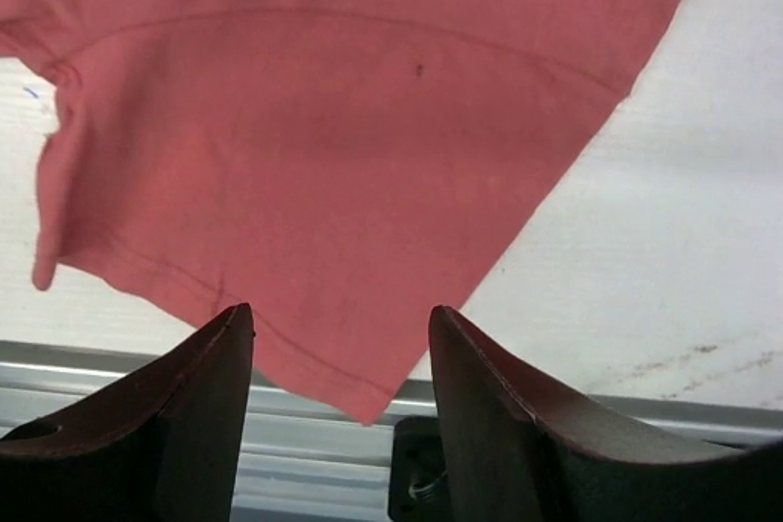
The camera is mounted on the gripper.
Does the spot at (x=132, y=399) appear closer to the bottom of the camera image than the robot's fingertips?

yes

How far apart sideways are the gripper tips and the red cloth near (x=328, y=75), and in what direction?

left 0.005 m

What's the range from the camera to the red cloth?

0.214 m

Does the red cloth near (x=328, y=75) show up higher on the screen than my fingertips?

yes

